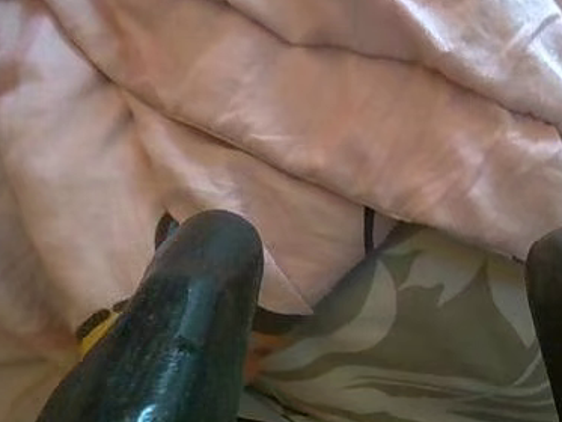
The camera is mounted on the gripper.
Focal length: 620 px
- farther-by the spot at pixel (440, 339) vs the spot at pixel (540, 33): 5.4 centimeters
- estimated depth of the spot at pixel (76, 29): 24.5 centimeters
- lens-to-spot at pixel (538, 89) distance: 20.3 centimeters
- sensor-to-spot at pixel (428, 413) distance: 31.1 centimeters
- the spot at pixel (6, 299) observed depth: 23.3 centimeters
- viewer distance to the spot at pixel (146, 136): 22.8 centimeters
